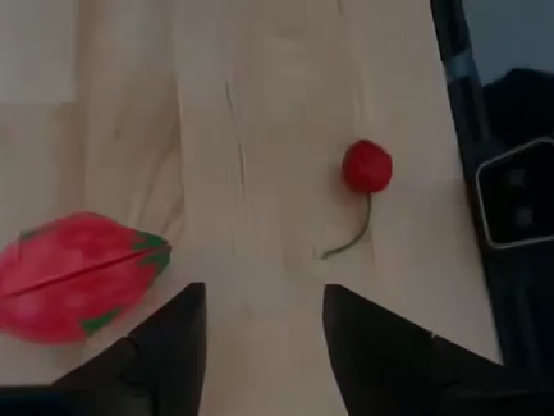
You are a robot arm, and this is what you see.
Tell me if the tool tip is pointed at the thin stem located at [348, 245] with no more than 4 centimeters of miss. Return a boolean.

False

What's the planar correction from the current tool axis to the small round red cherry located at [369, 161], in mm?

To center the small round red cherry located at [369, 161] on the tool axis, the gripper moves 57 millimeters to the right and 20 millimeters up.

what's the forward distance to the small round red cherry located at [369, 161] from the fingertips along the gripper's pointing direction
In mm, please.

101 millimeters from the fingertips.

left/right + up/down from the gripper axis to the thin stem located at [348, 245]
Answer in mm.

The alignment correction needed for the thin stem located at [348, 245] in the gripper's own frame is 51 millimeters to the right and 21 millimeters down.

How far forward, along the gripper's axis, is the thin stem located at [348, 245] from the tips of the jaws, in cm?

The thin stem located at [348, 245] is 9.9 centimeters ahead.

